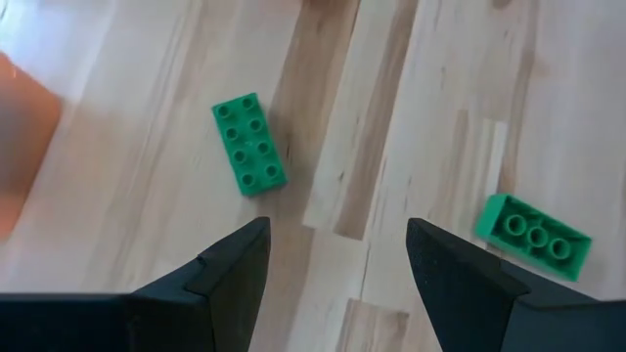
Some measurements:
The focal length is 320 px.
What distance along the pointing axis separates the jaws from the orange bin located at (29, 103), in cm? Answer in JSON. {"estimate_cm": 10.3}
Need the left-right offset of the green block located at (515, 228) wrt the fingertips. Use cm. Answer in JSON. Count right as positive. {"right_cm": 12.3}
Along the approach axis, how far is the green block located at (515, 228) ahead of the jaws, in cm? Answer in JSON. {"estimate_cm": 9.0}
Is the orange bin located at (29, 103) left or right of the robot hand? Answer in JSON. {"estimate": "left"}
